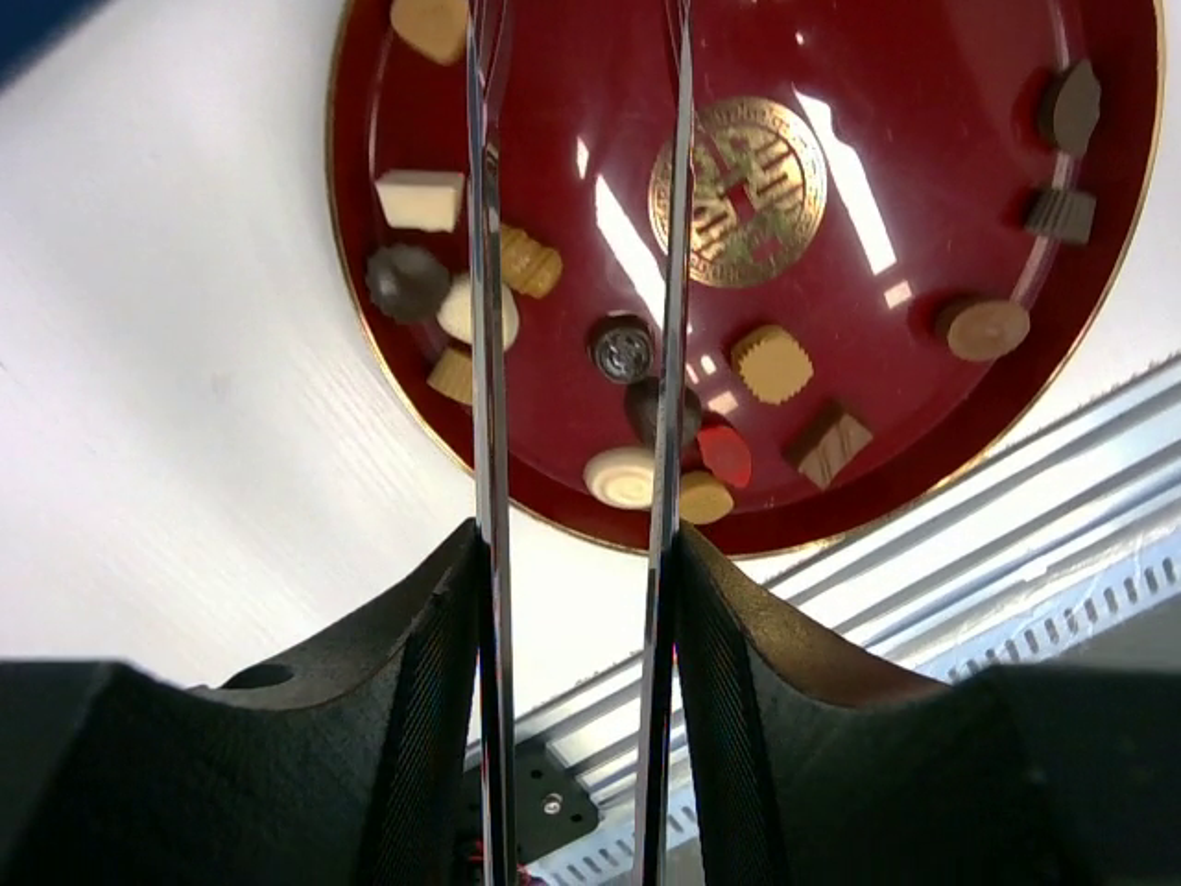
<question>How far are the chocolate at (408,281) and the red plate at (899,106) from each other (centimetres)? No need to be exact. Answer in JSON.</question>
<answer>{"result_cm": 20}</answer>
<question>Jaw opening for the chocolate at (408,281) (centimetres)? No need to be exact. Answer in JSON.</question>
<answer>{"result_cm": 3}</answer>
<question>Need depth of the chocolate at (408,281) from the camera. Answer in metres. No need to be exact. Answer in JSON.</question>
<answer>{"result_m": 0.27}</answer>
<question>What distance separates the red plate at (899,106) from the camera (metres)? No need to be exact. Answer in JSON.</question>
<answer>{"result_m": 0.27}</answer>
